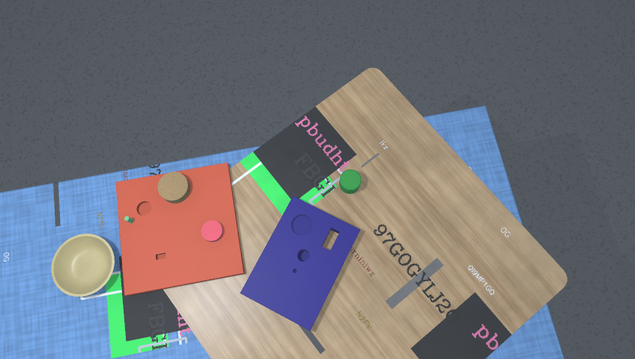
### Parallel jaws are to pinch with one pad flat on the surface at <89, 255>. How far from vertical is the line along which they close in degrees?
roughly 0 deg

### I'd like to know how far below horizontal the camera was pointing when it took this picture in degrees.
roughly 74 deg

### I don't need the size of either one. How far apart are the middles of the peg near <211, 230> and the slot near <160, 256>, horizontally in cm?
roughly 7.1 centimeters

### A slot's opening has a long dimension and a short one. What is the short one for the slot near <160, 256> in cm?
roughly 0.7 centimeters

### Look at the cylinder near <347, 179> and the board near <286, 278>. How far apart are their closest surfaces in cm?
roughly 3.8 centimeters

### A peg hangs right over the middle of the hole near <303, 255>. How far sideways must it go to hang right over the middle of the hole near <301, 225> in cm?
roughly 3.9 centimeters

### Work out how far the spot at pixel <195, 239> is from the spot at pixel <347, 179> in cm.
roughly 21.0 centimeters

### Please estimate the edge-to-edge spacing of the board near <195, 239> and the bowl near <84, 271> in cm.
roughly 0.9 centimeters

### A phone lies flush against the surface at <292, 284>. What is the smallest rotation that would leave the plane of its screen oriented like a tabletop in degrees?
roughly 0 deg

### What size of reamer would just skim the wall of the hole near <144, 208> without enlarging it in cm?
roughly 1.9 centimeters

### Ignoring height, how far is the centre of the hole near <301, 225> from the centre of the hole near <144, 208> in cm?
roughly 20.6 centimeters

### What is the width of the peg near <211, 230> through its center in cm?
roughly 2.7 centimeters

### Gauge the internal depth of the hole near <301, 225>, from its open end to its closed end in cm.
roughly 0.5 centimeters

